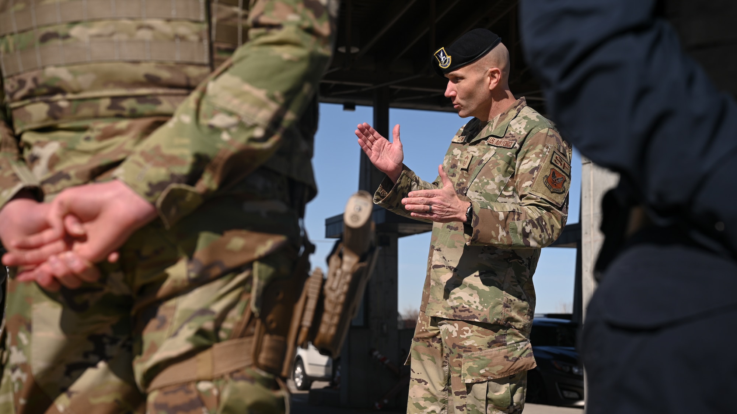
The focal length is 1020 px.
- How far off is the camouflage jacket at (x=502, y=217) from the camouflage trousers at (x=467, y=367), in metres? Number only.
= 0.46
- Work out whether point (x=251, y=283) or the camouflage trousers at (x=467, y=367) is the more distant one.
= camouflage trousers at (x=467, y=367)
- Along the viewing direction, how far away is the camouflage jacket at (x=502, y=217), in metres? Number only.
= 2.90
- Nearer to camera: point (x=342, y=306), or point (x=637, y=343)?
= point (x=637, y=343)
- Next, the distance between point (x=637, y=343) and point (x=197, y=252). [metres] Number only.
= 0.85
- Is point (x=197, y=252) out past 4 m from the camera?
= no
